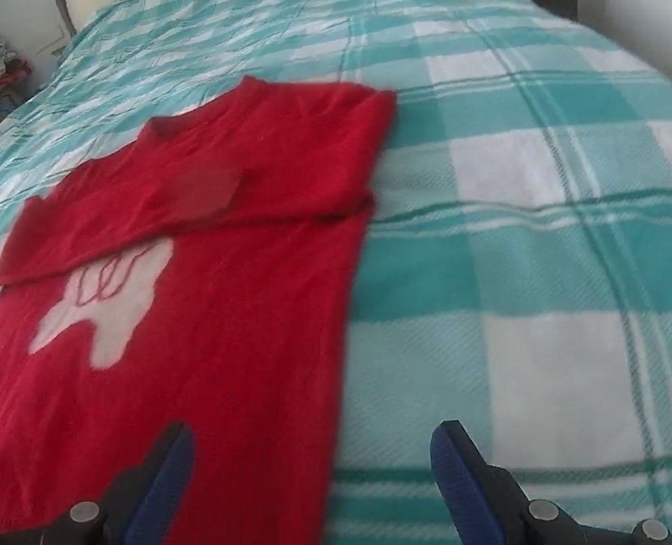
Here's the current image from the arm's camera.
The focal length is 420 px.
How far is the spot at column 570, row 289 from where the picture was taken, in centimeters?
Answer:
~18.6 cm.
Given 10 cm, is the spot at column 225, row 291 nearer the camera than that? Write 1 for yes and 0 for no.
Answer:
0
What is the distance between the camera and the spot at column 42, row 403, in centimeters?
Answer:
~19.7 cm.
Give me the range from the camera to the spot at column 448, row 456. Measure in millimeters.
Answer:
~97 mm.
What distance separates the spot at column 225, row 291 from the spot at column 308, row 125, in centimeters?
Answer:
~17.4 cm.
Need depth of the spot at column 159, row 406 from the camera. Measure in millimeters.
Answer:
~182 mm.
